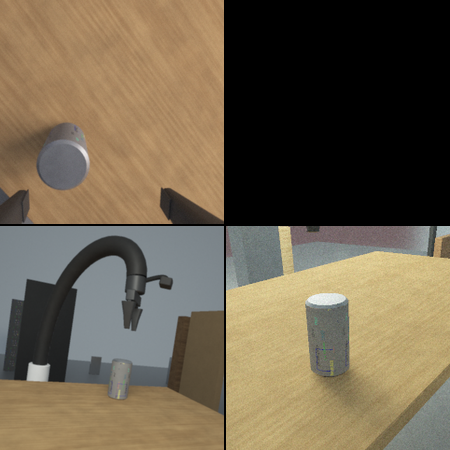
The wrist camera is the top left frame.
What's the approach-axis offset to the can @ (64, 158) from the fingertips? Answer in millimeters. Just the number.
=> 99
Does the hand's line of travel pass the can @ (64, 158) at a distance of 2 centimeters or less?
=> No.
